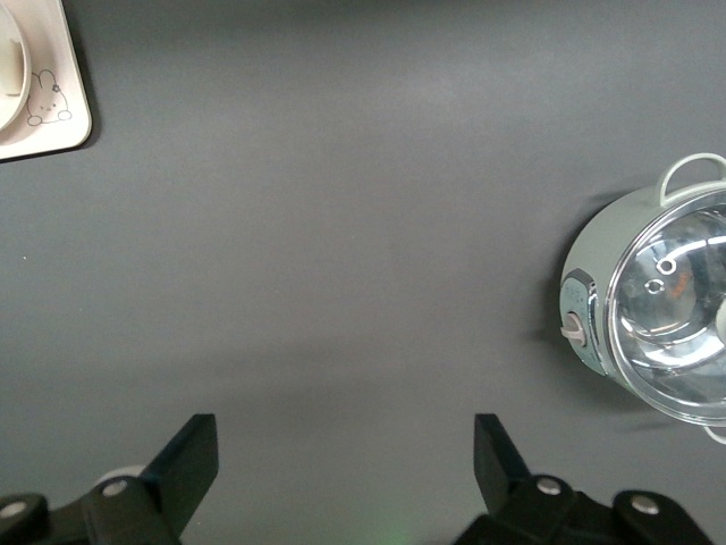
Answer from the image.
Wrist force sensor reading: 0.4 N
Find the distance between the bear drawing at (x=42, y=100) and the camera. Give it in cm. Number only. -> 55.8
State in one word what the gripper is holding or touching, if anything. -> Nothing
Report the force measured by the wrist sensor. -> The wrist sensor measures a force of 0.4 N.
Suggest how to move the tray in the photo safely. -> Keep it level and move slowly
How far does the camera sit from the spot at pixel (x=469, y=229)? Give it in cm. Number only. -> 55.7
How far from the camera would you say the spot at pixel (x=508, y=141) is? Give it in cm. Number only. -> 53.5
I need to know if the spot at pixel (x=23, y=53) is closer than 100cm to the camera. Write 1 for yes and 0 for no. -> 1
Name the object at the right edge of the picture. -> electric cooking pot
